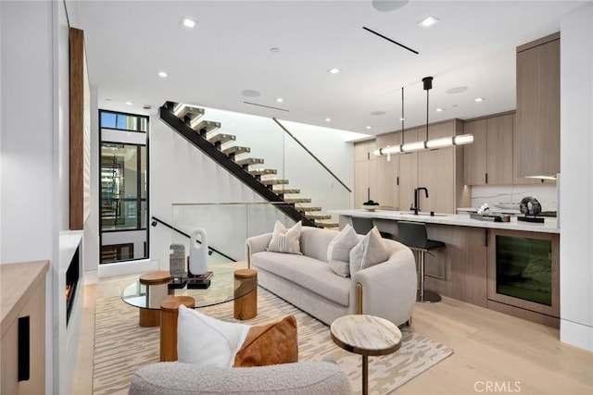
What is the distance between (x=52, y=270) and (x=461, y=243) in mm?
3783

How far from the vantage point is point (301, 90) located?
4203 millimetres

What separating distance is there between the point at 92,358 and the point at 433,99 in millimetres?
5164

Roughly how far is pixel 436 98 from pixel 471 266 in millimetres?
2578

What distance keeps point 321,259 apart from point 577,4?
3.29 meters

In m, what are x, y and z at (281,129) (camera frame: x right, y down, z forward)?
(-0.33, -1.44, 6.43)

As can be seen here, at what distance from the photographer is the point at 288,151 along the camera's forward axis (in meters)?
6.53

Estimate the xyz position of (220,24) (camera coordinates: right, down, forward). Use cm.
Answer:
(-65, -148, 257)

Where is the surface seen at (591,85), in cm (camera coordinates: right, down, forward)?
(233, -88, 238)

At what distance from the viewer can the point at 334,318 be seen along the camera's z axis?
9.03 ft

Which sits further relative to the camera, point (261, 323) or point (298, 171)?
point (298, 171)

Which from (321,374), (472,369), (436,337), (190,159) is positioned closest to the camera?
(321,374)

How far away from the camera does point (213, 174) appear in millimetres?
6152

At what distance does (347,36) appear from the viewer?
9.05ft

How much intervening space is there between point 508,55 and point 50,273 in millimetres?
4195

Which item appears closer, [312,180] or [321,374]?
[321,374]

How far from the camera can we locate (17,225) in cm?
137

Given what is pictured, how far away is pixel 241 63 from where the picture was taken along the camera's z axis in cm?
331

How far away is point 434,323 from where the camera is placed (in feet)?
9.77

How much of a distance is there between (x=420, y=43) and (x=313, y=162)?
4.23 meters

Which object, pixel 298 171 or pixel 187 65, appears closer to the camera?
pixel 187 65

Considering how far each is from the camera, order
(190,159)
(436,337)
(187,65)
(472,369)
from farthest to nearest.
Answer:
(190,159) > (187,65) > (436,337) > (472,369)

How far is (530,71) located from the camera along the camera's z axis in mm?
2855
